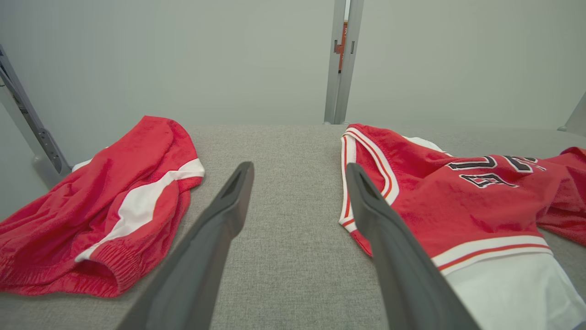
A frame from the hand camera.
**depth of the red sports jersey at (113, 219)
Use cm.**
20.9

